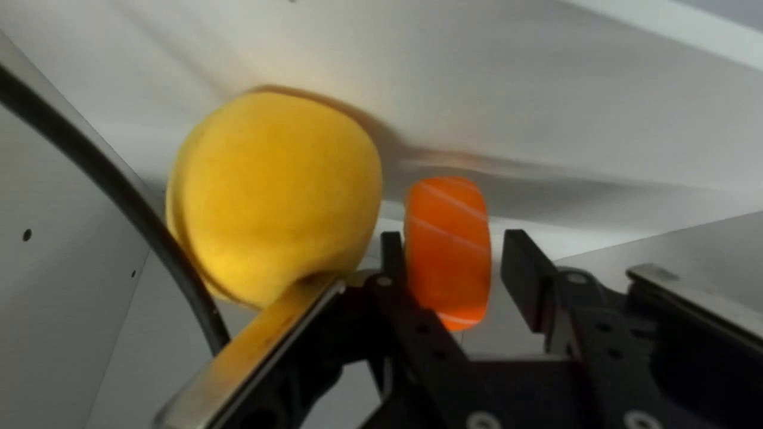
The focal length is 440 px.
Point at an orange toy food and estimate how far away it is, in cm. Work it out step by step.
Position in the image: (446, 216)
Opposite edges: (441, 177), (455, 330)
Span in the image = √((455 - 441)² + (330 - 177)²) = 154 px
Actual span ≈ 5.5 cm
Depth = focal length × actual span / span in the image = 440 × 5.5 / 154 = 15.7 cm
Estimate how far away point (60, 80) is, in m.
0.16
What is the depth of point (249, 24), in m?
0.11
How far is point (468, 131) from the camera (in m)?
0.13
